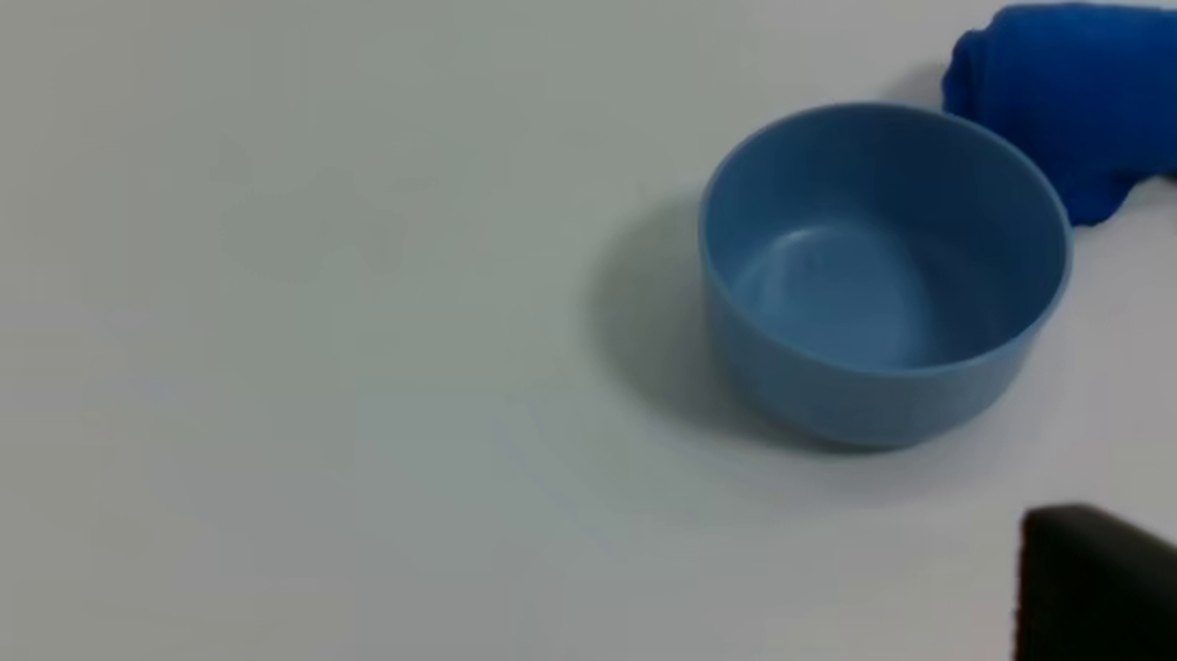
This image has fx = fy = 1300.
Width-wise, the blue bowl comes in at 11 cm.
